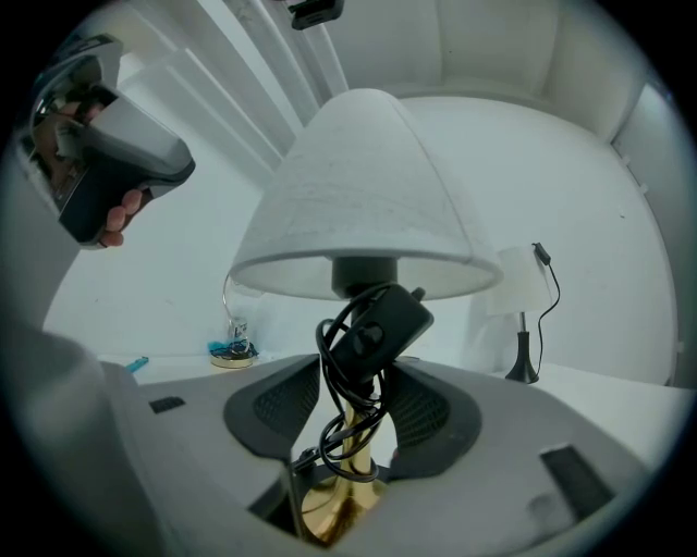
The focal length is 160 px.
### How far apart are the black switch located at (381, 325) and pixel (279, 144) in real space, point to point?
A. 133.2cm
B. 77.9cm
A

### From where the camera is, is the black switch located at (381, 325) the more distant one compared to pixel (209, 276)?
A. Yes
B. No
B

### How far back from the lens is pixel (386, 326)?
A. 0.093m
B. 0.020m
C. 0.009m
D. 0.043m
A

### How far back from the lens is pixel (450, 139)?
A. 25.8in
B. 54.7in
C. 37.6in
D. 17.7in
A

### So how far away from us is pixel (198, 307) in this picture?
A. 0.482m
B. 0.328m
A

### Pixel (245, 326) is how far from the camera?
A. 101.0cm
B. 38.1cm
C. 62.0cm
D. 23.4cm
C

